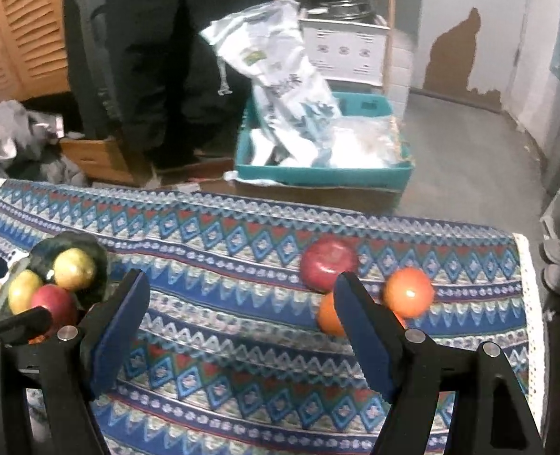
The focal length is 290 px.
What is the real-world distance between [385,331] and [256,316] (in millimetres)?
294

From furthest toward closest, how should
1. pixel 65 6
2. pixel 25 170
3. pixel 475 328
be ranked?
pixel 25 170
pixel 65 6
pixel 475 328

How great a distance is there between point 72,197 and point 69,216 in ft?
0.13

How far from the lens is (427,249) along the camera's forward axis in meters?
0.39

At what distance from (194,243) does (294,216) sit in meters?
0.15

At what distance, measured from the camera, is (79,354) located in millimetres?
63

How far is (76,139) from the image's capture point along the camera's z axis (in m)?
0.85

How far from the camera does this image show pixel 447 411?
26.4cm

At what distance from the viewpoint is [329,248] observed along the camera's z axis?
34.5 cm

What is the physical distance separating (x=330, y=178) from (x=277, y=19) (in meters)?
0.35

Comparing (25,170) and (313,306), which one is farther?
(25,170)

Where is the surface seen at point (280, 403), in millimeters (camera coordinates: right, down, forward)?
(7, 199, 291)

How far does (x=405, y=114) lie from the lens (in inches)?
50.01

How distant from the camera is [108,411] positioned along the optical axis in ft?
0.81

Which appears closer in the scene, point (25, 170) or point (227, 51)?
point (227, 51)

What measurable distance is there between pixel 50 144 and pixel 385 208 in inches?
43.81

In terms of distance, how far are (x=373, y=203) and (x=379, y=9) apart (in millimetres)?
557

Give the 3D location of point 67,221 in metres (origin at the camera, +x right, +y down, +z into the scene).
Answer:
(-0.388, -0.003, 0.441)

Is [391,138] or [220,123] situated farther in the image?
[220,123]

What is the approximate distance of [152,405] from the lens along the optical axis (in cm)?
26.6

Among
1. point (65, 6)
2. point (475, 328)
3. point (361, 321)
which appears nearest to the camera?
point (361, 321)

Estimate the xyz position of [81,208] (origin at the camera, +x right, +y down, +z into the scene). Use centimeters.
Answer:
(-36.1, -2.8, 44.9)

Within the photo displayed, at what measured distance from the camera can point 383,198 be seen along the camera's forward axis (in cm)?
57.4
